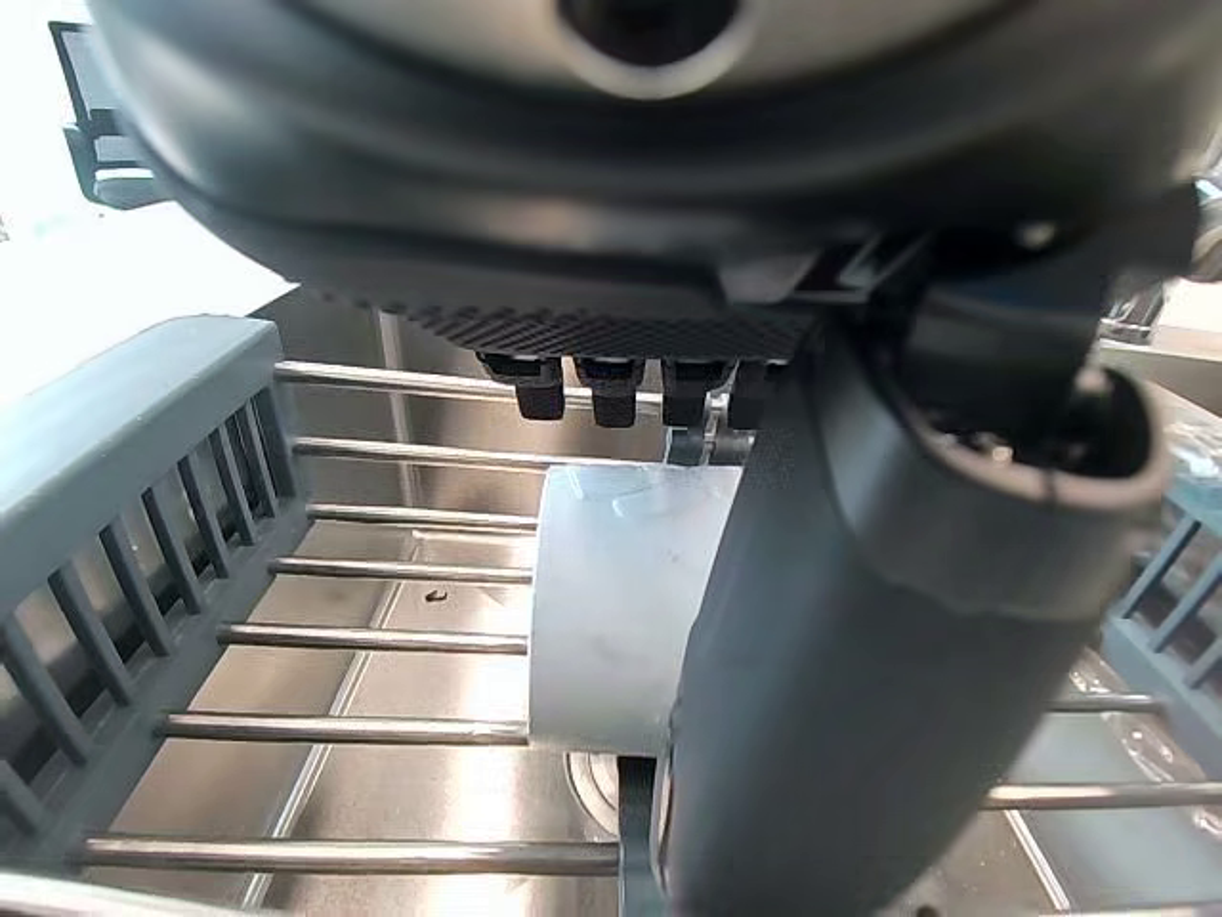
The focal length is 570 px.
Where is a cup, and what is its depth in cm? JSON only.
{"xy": [606, 610], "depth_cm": 11.4}
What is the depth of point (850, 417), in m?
0.05
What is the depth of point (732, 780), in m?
0.07
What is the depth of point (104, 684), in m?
0.14
